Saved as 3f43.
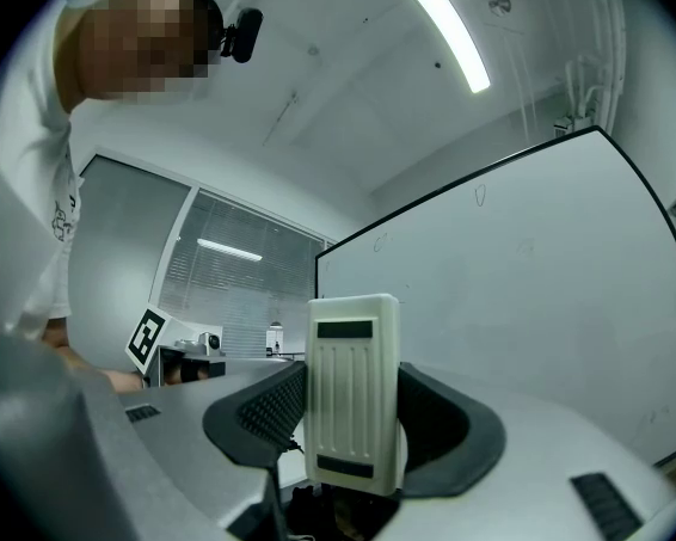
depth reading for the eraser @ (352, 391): 8.3 cm.
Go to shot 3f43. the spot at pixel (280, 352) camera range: 129.1 cm.
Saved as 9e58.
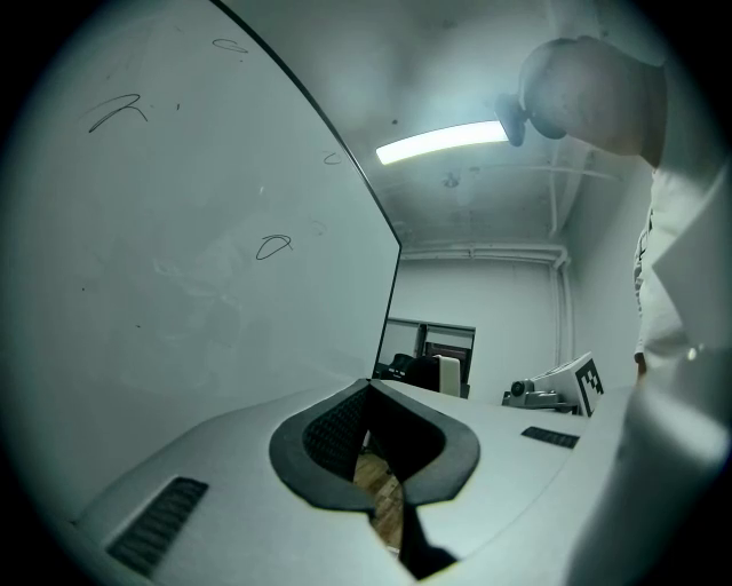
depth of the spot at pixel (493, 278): 219.8 cm.
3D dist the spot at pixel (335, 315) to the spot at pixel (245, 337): 21.7 cm.
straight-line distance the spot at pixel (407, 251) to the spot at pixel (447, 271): 73.9 cm.
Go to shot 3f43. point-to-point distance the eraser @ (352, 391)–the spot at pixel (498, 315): 41.3 cm.
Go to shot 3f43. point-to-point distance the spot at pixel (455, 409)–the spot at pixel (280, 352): 146.0 cm.
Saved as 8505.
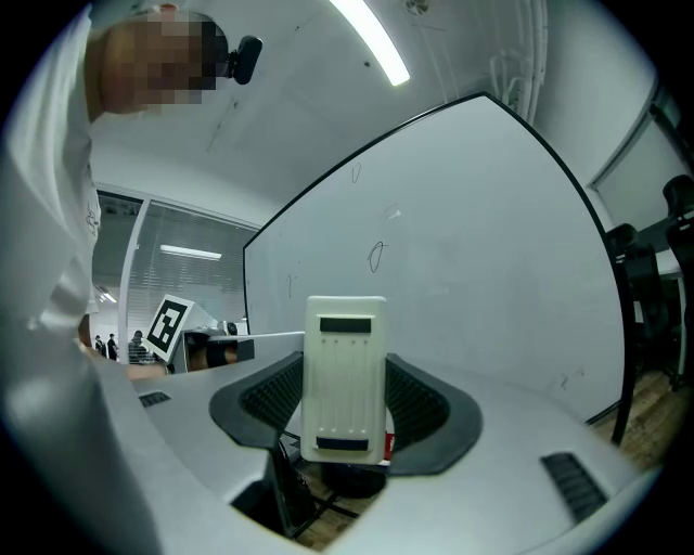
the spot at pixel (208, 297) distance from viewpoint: 109.3 cm.
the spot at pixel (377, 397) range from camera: 8.4 cm.
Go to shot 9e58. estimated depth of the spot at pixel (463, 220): 201.6 cm.
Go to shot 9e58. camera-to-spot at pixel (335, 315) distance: 41.5 cm.
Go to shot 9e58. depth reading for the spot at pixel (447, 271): 258.2 cm.
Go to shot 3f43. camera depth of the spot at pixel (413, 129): 189.2 cm.
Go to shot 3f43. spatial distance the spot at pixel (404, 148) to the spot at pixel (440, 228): 240.0 cm.
